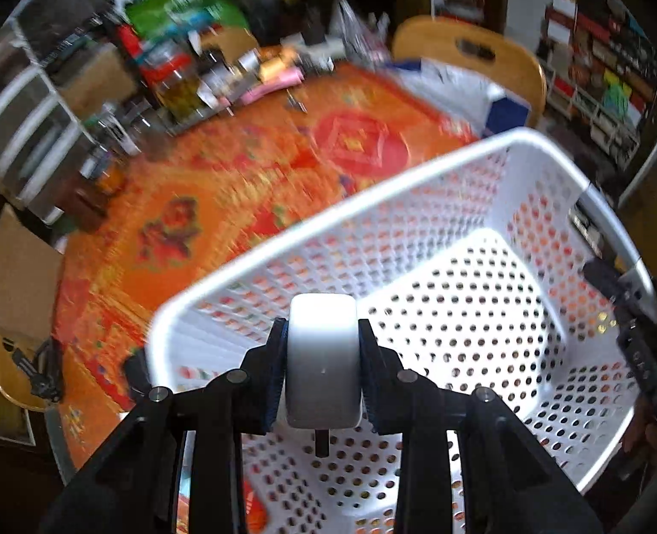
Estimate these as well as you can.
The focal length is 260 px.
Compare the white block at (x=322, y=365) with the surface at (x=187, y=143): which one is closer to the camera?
The white block at (x=322, y=365).
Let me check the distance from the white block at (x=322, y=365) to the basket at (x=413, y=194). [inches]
Approximately 4.4 inches.
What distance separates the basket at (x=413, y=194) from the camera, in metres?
Approximately 0.149 metres.
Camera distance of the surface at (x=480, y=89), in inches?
Approximately 17.4 inches.
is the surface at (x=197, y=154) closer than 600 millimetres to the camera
Yes.
